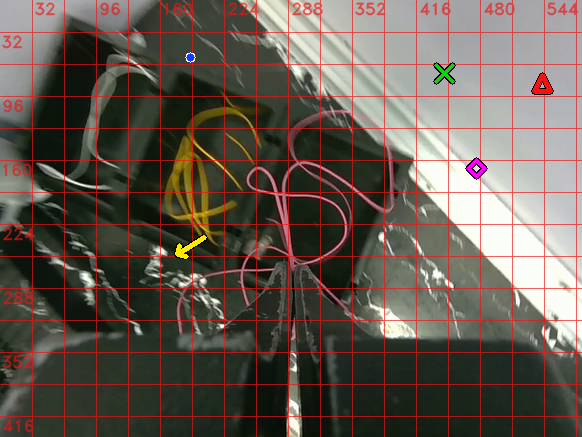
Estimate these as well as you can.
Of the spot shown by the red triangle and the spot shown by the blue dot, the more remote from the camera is the spot shown by the blue dot.
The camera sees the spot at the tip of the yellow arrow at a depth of 43.3 centimeters.
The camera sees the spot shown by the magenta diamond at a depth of 40.7 centimeters.
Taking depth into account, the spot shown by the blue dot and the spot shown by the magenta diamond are 34.5 centimeters apart.
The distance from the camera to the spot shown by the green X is 32.6 centimeters.
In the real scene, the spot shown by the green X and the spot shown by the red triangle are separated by 9.9 centimeters, point to point.
